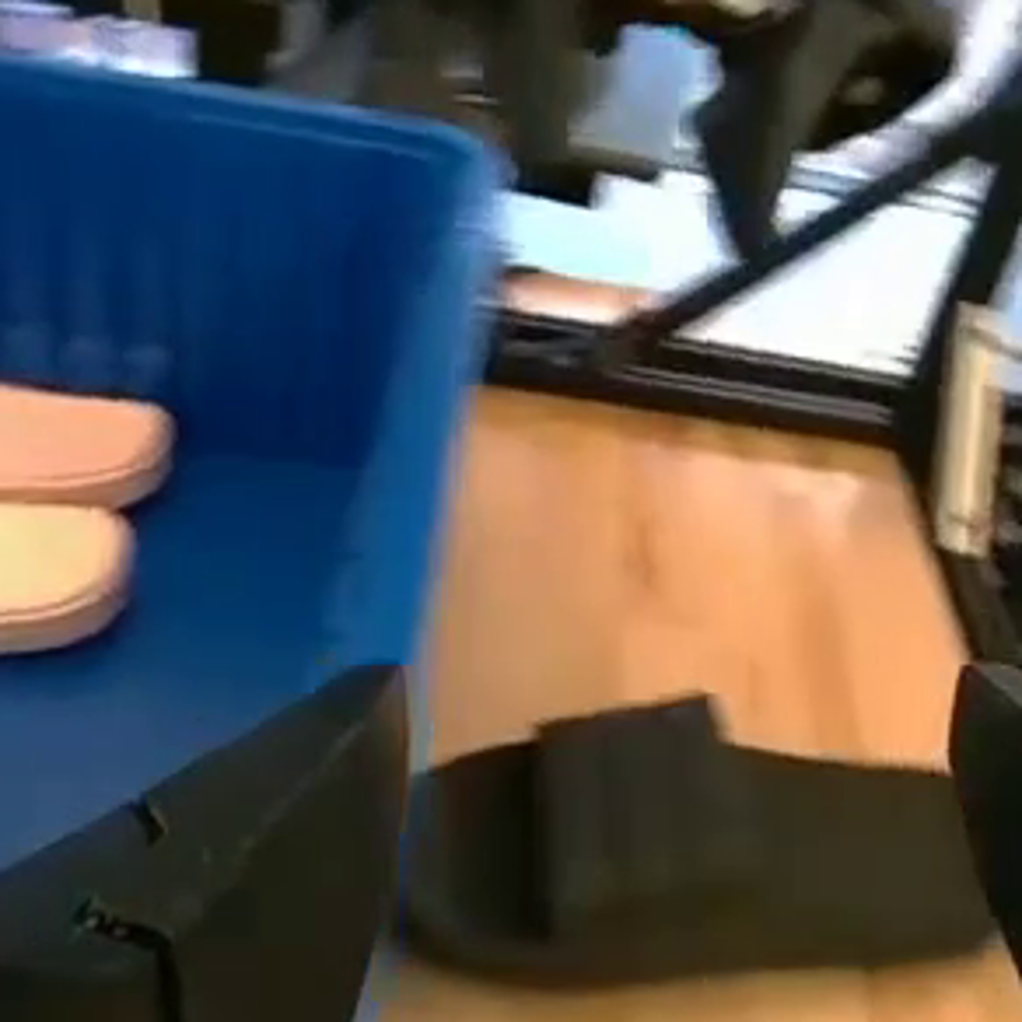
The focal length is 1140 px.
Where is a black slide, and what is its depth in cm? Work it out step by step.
Position in the image: (645, 855)
Edge pixels: (681, 702), (701, 974)
Size in pixels = √((701 - 681)² + (974 - 702)²) = 273 px
Physical size ≈ 10.3 cm
Depth = focal length · physical size / size in pixels = 1140 · 10.3 / 273 = 43.0 cm
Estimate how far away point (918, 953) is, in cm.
45.3
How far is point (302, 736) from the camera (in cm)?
8.8
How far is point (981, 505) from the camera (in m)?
0.723
